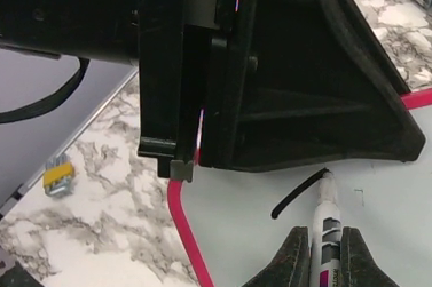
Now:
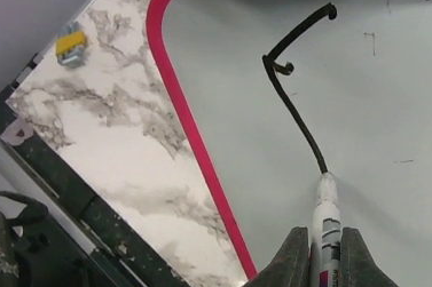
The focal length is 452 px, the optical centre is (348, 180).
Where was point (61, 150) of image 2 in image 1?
[45, 280]
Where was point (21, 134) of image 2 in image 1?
[1, 265]
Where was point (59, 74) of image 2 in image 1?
[45, 205]
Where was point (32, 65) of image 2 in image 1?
[17, 196]
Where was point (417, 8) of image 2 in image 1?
[396, 169]
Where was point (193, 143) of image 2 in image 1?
[205, 286]
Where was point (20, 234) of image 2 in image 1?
out of view
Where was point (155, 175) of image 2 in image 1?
out of view
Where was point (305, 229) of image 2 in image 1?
on the gripper
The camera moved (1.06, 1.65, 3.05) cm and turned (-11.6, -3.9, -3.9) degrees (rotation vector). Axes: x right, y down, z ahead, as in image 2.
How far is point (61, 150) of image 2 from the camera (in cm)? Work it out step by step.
In image 1: (45, 280)
Lens distortion: small
Without the rotation = (45, 280) rotated by (11.6, 3.9, 3.9) degrees = (90, 166)
Shift in x = 90 - 61 = 29 px
Pixels from centre = 90 - 348 = -258 px
Depth = (focal length · move right - pixels from centre · move ahead) / shift = (452 · 1.06 - (-258) · 3.05) / 29 = (479.12 - (-786.9)) / 29 = 1266.02 / 29 = 43.7 cm
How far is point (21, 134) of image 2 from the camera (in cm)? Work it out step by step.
In image 1: (1, 265)
Lens distortion: too large to triangulate
Estimated depth ≈ 47.5 cm
